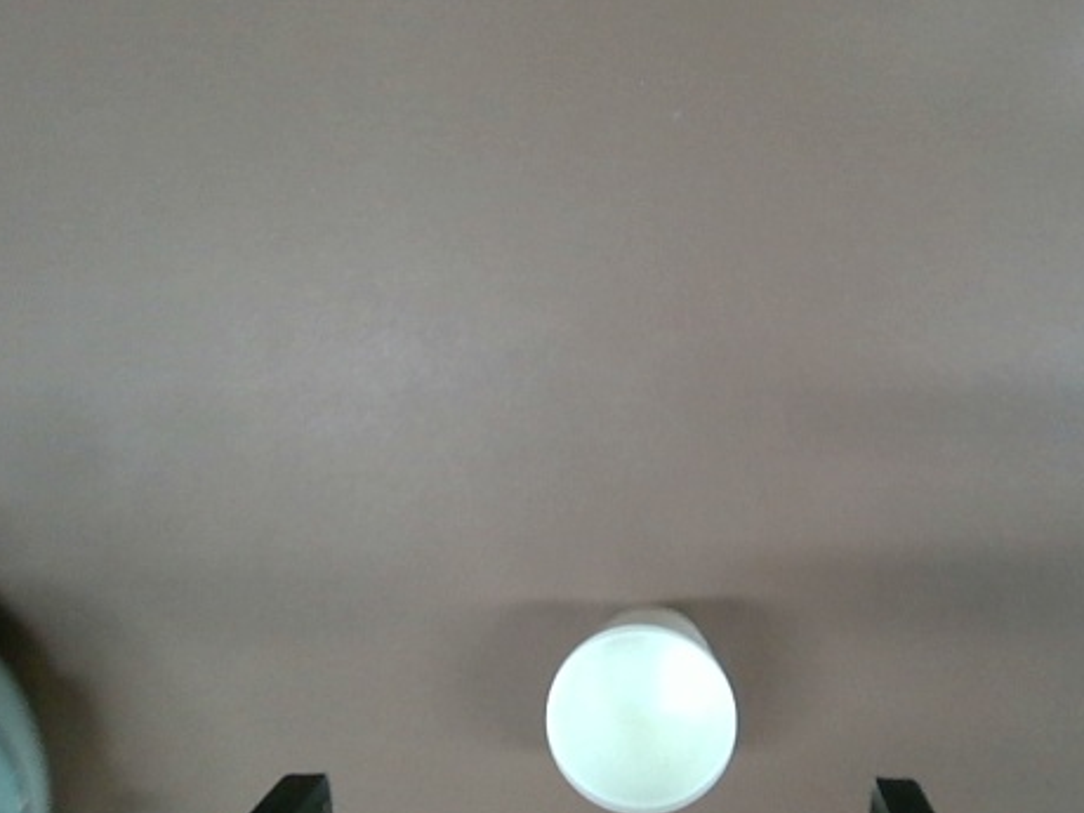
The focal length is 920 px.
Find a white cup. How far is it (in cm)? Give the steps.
Location: (642, 717)
Endpoints: (593, 636), (689, 804)
Apparent span = sqrt((689 - 593)^2 + (804 - 636)^2) = 193 px
Physical span ≈ 8.0 cm
Depth = focal length * physical span / apparent span = 920 * 8.0 / 193 = 38.1 cm
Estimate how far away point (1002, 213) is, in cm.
42.8
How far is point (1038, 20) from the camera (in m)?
0.419
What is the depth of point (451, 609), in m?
0.452
